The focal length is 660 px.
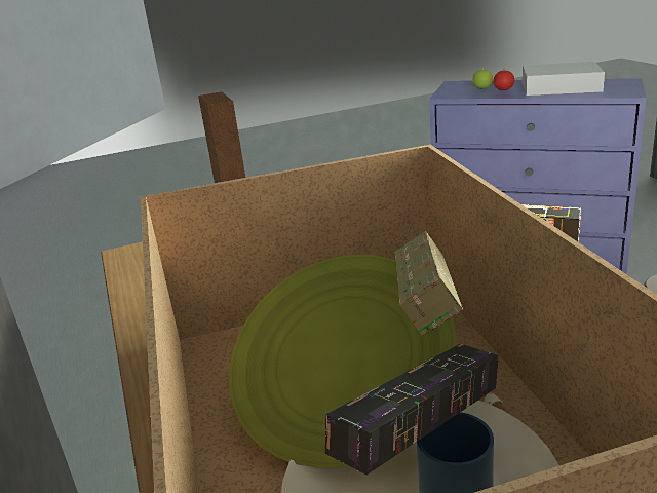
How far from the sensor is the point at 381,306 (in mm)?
778

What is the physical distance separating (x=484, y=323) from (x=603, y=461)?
0.486 meters

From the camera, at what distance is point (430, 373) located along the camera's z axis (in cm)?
60.1

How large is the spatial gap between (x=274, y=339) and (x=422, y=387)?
0.263m

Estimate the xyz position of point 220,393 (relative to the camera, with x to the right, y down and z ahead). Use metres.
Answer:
(-0.133, 0.182, 0.823)

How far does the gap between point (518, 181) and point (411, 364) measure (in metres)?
1.719

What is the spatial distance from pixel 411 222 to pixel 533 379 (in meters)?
0.306

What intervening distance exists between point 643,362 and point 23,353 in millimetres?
1086

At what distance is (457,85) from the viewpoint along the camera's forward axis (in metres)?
2.429

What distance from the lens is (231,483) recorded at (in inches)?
27.04

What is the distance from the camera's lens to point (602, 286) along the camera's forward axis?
58.6 cm

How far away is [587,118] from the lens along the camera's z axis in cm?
212.6

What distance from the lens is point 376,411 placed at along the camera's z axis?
1.742 feet

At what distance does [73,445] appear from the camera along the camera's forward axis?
6.830 feet

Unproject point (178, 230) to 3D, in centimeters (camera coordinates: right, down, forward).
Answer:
(-19.7, -2.1, 87.8)

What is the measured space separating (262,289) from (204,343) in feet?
0.358

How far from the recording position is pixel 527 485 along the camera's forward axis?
0.366 metres

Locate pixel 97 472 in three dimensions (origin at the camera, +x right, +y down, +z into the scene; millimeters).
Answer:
(-675, 661, 1961)
